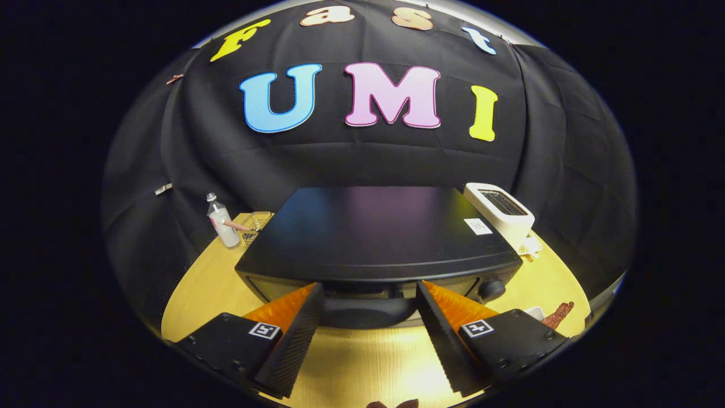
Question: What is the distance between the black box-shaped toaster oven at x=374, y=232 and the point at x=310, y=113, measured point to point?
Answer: around 59 centimetres

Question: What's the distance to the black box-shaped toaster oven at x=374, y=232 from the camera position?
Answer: around 23 centimetres

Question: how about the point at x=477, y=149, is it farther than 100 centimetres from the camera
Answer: nope

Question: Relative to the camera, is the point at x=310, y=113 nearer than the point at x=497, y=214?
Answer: nope

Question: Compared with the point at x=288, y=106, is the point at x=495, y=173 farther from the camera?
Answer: yep

